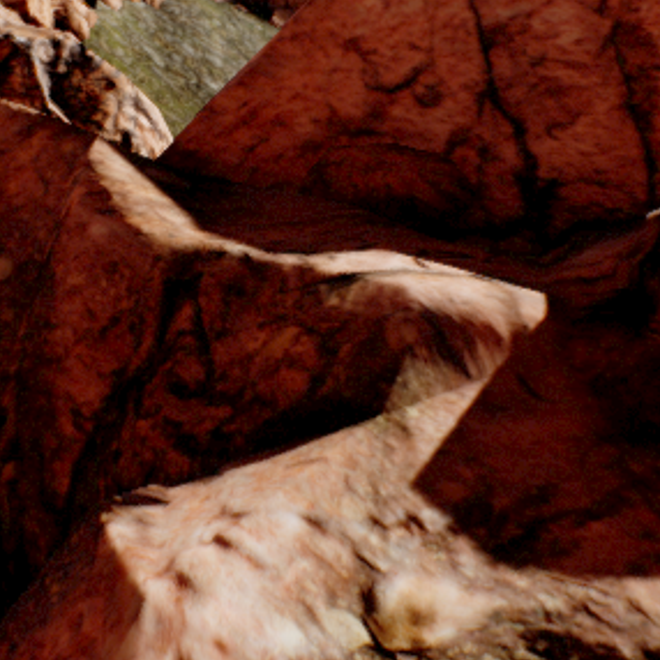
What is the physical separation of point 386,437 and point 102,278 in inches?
242

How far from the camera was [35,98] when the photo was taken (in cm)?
2019

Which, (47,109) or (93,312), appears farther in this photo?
(47,109)

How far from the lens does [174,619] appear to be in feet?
21.1

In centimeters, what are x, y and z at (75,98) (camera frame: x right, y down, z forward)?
(-805, -726, 2157)

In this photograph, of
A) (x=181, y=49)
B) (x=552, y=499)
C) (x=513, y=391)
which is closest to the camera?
(x=552, y=499)

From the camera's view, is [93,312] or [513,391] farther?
[93,312]

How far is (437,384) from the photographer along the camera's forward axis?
35.1 ft

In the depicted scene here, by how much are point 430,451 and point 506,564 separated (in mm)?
1624

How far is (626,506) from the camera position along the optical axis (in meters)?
9.35

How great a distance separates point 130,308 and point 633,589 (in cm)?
820

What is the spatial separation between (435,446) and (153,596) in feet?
14.2

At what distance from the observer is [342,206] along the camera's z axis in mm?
17422

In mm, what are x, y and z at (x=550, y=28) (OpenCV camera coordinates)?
(6243, -8632, 20783)

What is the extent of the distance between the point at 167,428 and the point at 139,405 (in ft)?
3.01

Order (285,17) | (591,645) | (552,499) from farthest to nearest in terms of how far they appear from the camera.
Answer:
(285,17) > (552,499) > (591,645)

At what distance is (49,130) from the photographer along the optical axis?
16693 mm

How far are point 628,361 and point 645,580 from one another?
14.6 ft

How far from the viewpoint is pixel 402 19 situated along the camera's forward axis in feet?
70.8

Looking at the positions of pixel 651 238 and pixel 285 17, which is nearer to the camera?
pixel 651 238

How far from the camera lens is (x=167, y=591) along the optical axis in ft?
21.4

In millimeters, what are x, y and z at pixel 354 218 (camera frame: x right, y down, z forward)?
(474, -2486, 16059)

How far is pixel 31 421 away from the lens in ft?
43.0
